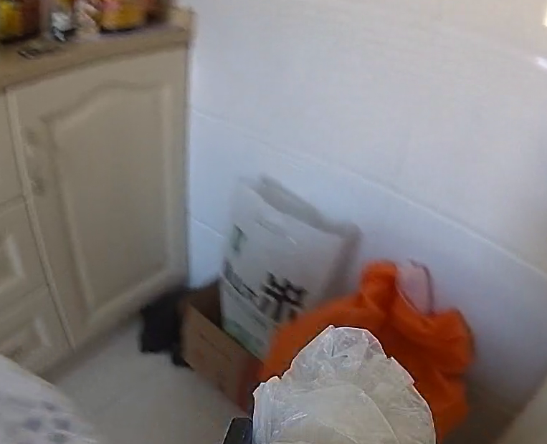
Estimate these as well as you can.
the spot at column 52, row 372 z distance from camera = 103.7 cm
the spot at column 370, row 321 to the spot at column 107, row 194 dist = 64.0 cm
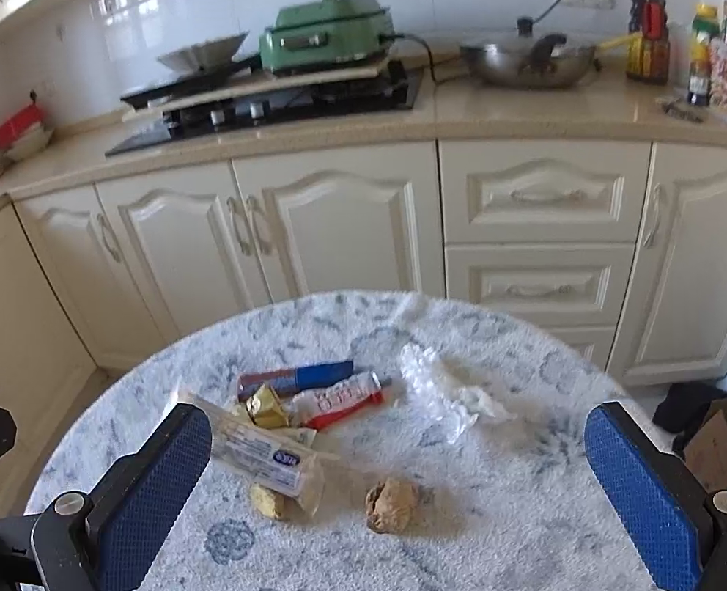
the spot at column 322, row 141 z distance from camera = 77.9 cm
the spot at column 261, row 258 to the spot at column 624, row 28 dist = 116.1 cm
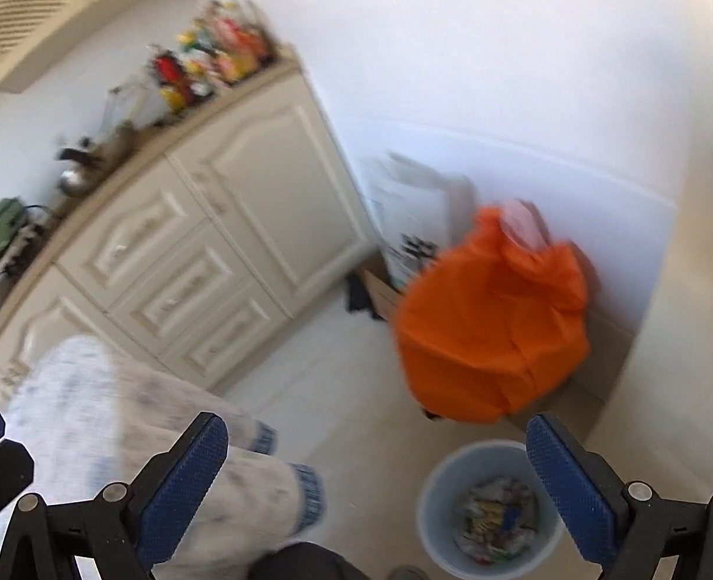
the spot at column 365, row 237 z distance from camera = 123.0 cm
the spot at column 624, row 274 to the spot at column 283, row 77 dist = 88.6 cm
